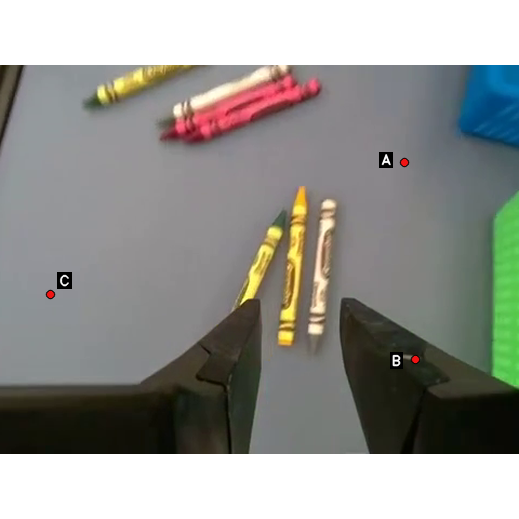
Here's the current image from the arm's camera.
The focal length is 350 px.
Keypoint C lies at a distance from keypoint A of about 22.9 cm.
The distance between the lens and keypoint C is 21.3 cm.
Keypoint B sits 6.6 cm from the camera.
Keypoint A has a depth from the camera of 21.1 cm.
